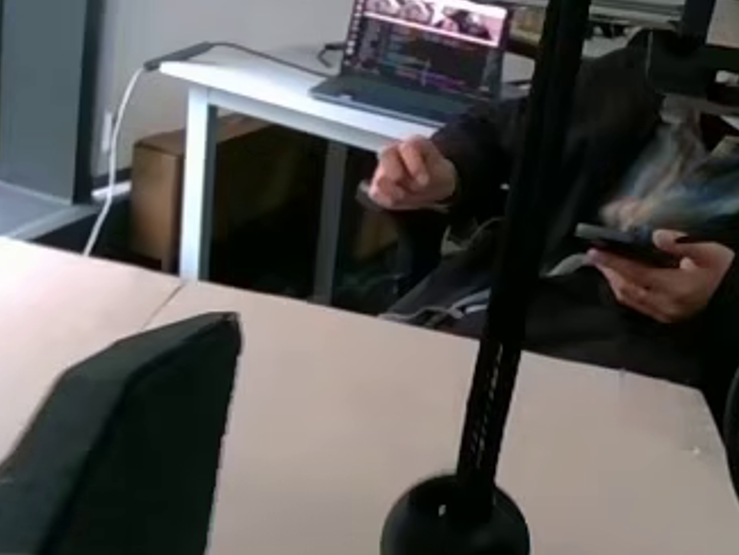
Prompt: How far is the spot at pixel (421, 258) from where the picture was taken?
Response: 106.1 cm

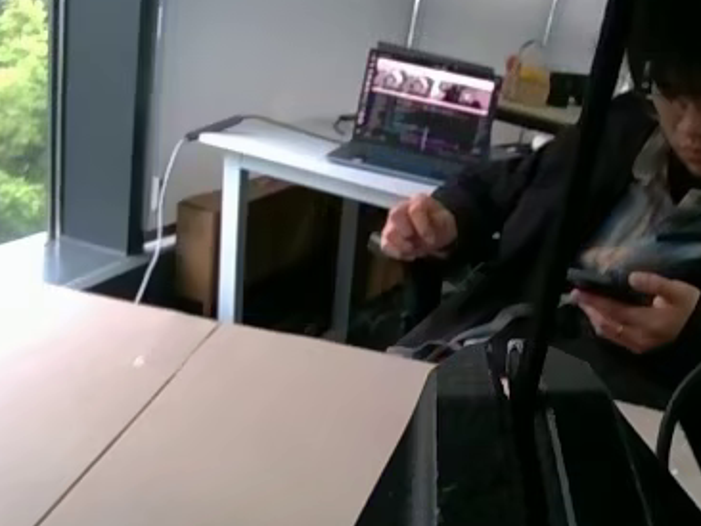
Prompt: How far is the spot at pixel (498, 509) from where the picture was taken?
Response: 6.2 cm

